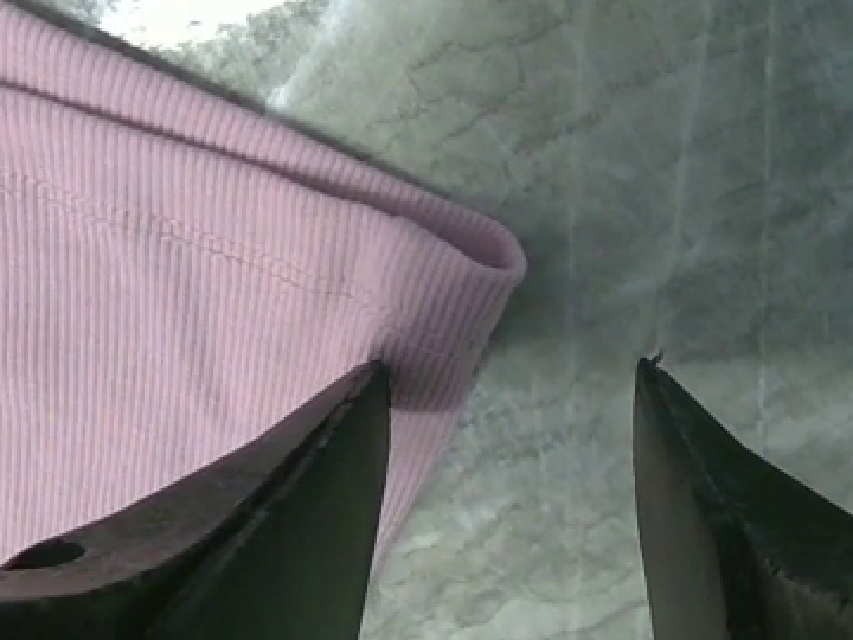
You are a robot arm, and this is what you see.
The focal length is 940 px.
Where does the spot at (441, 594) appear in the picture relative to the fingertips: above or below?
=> below
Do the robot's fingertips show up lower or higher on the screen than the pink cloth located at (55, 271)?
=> lower
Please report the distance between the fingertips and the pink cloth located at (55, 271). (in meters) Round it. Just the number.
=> 0.08
